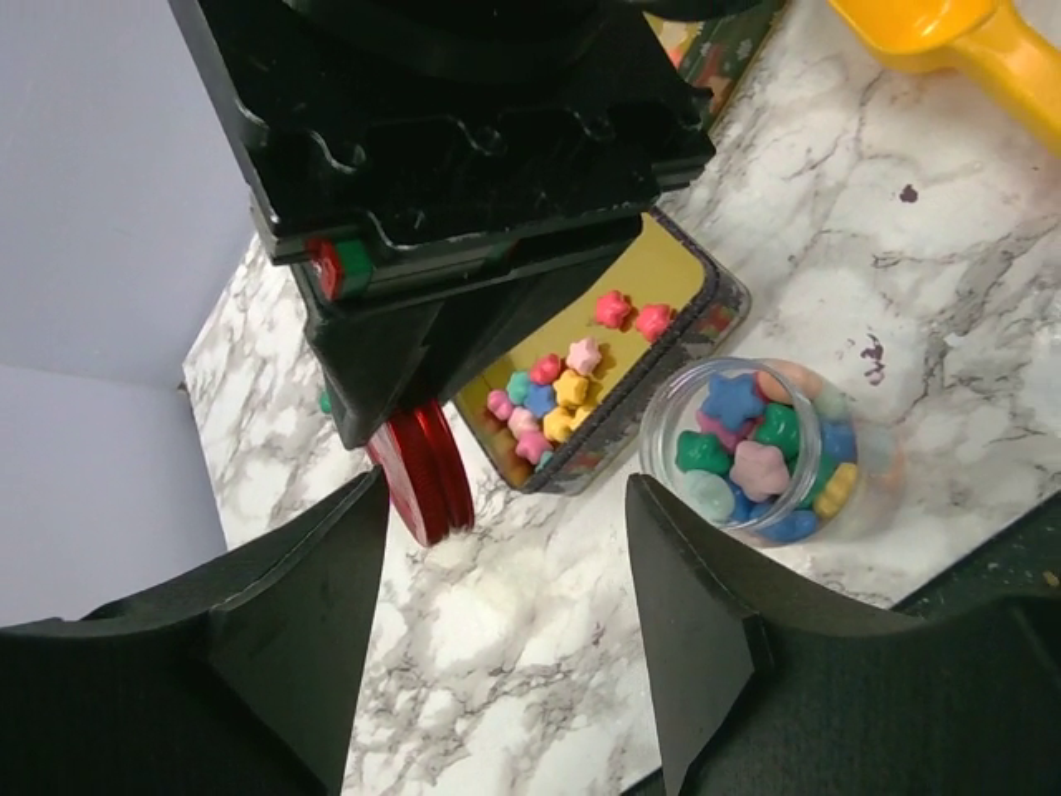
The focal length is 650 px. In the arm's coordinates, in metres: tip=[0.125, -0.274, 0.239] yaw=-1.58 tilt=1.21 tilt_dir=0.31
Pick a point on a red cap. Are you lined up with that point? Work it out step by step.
Red cap: pixel (415, 448)
Spot straight below the gripper: (735, 513)
Error right in the picture ≈ -0.019 m
Error up in the picture ≈ 0.010 m
Picture right, in the arm's axes = (cos(yaw), sin(yaw)) = (cos(-1.58), sin(-1.58)) = (-0.009, -1.000)
Picture up, in the arm's axes = (-sin(yaw), cos(yaw)) = (1.000, -0.009)
Move = error right × picture right + error up × picture up = -0.019 × (-0.009, -1.000) + 0.010 × (1.000, -0.009) = (0.010, 0.019) m
Goal = tip + move = (0.125, -0.274) + (0.010, 0.019) = (0.135, -0.255) m
Distance to move = √(0.010² + 0.019²) = 0.021 m
Lined up (within 0.02 m)? 0.021 ≥ 0.02, so no
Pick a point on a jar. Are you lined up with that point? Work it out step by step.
Jar: pixel (819, 468)
Spot straight below the gripper: (735, 513)
Error right in the picture ≈ 0.029 m
Error up in the picture ≈ 0.016 m
Picture right, in the arm's axes = (cos(yaw), sin(yaw)) = (cos(-1.58), sin(-1.58)) = (-0.009, -1.000)
Picture up, in the arm's axes = (-sin(yaw), cos(yaw)) = (1.000, -0.009)
Move = error right × picture right + error up × picture up = 0.029 × (-0.009, -1.000) + 0.016 × (1.000, -0.009) = (0.016, -0.029) m
Goal = tip + move = (0.125, -0.274) + (0.016, -0.029) = (0.141, -0.303) m
Distance to move = √(0.016² + (-0.029)²) = 0.033 m
Lined up (within 0.02 m)? 0.033 ≥ 0.02, so no
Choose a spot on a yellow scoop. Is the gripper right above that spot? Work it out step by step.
Yellow scoop: pixel (978, 37)
Spot straight below the gripper: (735, 513)
Error right in the picture ≈ 0.098 m
Error up in the picture ≈ 0.194 m
Picture right, in the arm's axes = (cos(yaw), sin(yaw)) = (cos(-1.58), sin(-1.58)) = (-0.009, -1.000)
Picture up, in the arm's axes = (-sin(yaw), cos(yaw)) = (1.000, -0.009)
Move = error right × picture right + error up × picture up = 0.098 × (-0.009, -1.000) + 0.194 × (1.000, -0.009) = (0.193, -0.100) m
Goal = tip + move = (0.125, -0.274) + (0.193, -0.100) = (0.318, -0.374) m
Distance to move = √(0.193² + (-0.100)²) = 0.217 m
Lined up (within 0.02 m)? 0.217 ≥ 0.02, so no
